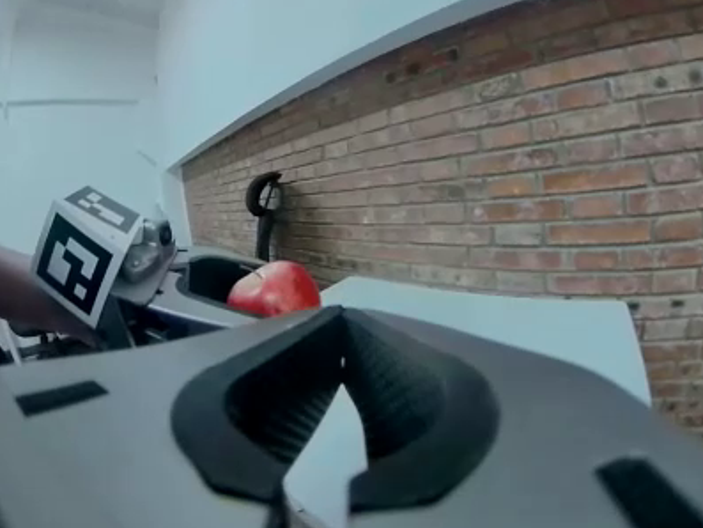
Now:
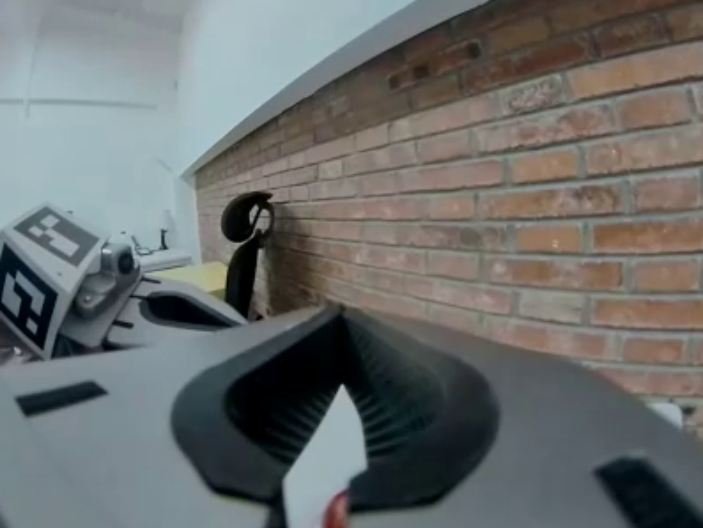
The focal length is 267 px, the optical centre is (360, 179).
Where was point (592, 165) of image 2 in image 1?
[538, 135]
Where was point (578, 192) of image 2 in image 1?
[529, 153]
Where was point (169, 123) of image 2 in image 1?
[150, 118]
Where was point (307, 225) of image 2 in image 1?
[314, 199]
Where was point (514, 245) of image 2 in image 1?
[487, 193]
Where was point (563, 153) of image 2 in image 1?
[518, 127]
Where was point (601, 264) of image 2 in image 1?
[549, 201]
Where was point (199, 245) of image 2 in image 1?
[190, 235]
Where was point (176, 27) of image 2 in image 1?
[151, 21]
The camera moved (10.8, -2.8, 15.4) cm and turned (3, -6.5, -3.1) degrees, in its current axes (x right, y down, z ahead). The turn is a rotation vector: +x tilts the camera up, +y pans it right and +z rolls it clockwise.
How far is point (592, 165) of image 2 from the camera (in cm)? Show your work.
Match in image 1: (538, 135)
Lens distortion: too large to triangulate
Estimated depth: about 31.8 cm
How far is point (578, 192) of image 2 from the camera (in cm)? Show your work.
Match in image 1: (529, 153)
Lens distortion: too large to triangulate
Estimated depth: about 33.4 cm
